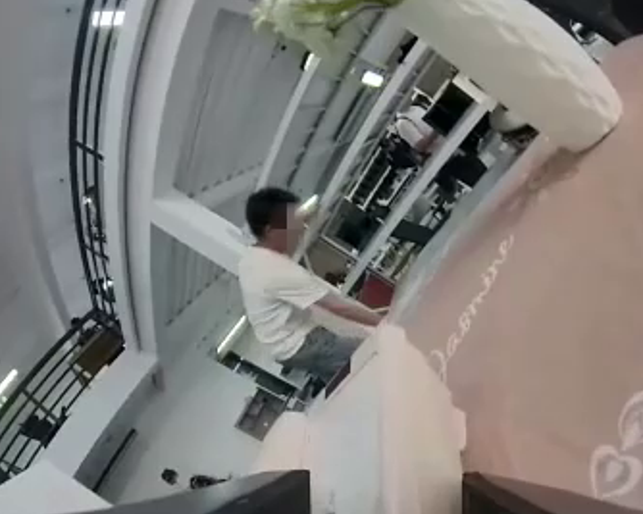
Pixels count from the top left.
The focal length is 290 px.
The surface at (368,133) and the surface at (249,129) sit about 227 cm from each other.
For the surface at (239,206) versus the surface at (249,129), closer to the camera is the surface at (249,129).
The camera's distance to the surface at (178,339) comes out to 437 cm.
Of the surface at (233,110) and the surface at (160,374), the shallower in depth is the surface at (233,110).
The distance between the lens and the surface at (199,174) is 306 cm.
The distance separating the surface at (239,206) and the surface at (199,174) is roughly 99 cm.
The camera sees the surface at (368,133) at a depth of 152 cm.
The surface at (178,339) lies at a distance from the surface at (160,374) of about 59 cm.
